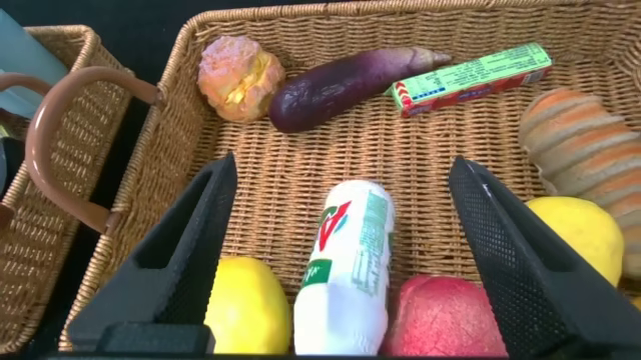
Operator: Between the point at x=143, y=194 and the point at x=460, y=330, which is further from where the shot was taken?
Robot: the point at x=143, y=194
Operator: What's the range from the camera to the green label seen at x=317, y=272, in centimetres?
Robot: approximately 17.9 cm
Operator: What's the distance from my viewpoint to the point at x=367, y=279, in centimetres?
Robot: approximately 17.6 cm
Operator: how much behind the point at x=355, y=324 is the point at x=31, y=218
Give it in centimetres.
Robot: approximately 9.7 cm
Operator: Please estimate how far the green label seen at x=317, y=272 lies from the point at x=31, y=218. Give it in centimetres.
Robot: approximately 24.6 cm
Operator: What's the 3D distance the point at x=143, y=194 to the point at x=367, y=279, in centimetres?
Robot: approximately 17.7 cm
